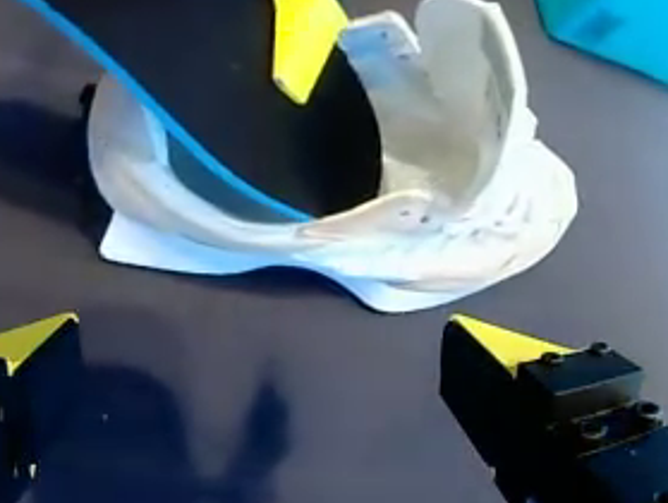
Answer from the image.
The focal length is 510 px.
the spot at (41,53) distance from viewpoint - 24.7 cm
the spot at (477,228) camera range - 24.7 cm
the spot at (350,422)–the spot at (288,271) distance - 9.3 cm
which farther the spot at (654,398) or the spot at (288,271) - The spot at (654,398)
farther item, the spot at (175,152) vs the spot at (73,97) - The spot at (73,97)
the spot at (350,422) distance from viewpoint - 27.3 cm
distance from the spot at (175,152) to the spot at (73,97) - 12.9 cm
